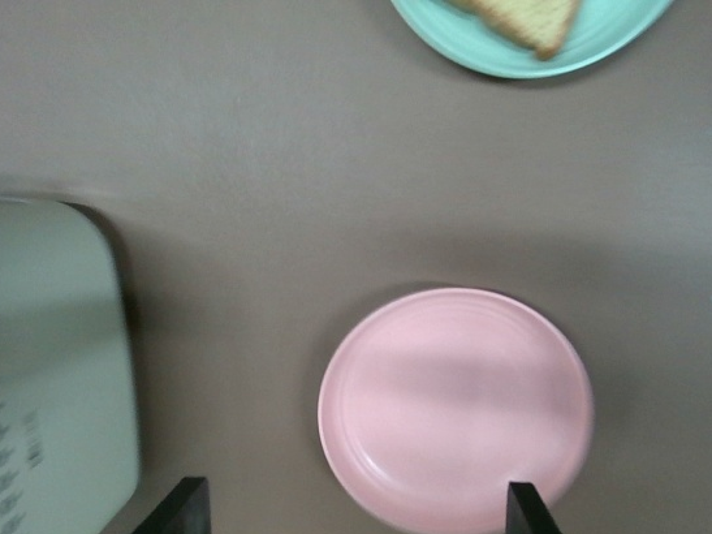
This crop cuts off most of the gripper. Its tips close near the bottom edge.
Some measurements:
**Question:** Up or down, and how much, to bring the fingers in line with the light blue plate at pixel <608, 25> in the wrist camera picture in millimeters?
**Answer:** 231 mm up

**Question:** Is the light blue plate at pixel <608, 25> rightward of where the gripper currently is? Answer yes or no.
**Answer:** Yes

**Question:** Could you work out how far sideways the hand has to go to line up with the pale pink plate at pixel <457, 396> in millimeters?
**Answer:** 61 mm right

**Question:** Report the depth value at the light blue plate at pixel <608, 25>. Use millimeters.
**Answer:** Approximately 311 mm

